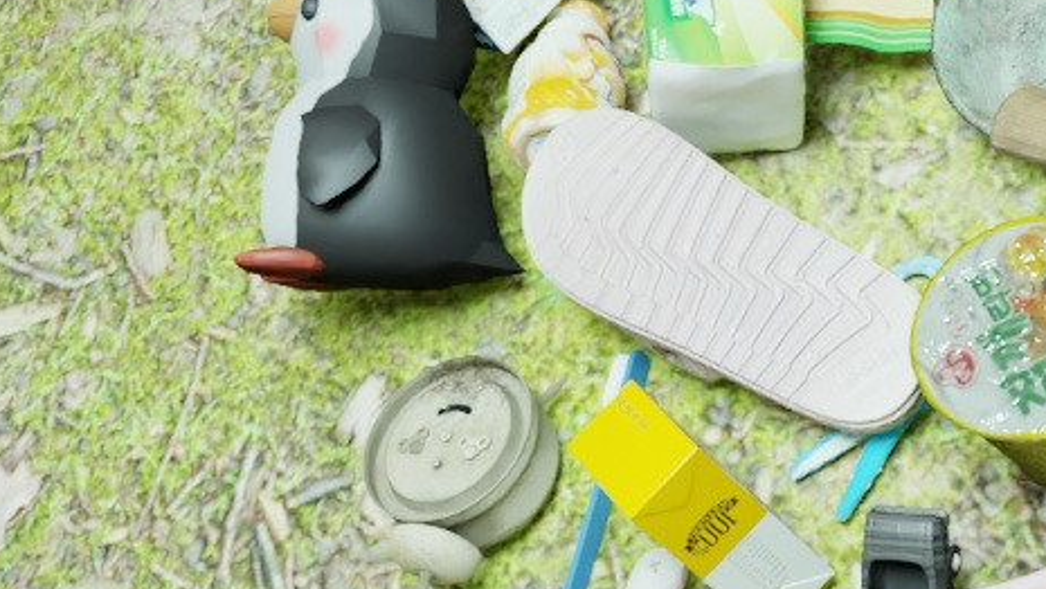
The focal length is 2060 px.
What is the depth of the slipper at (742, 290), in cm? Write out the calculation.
Edges: (531, 156), (918, 402)
Real size across the line of sight: about 21.8 cm
Size in the image = sqrt((918 - 531)^2 + (402 - 156)^2) = 459 px
Depth = focal length * real size / size in the image = 2060 * 21.8 / 459 = 97.8 cm
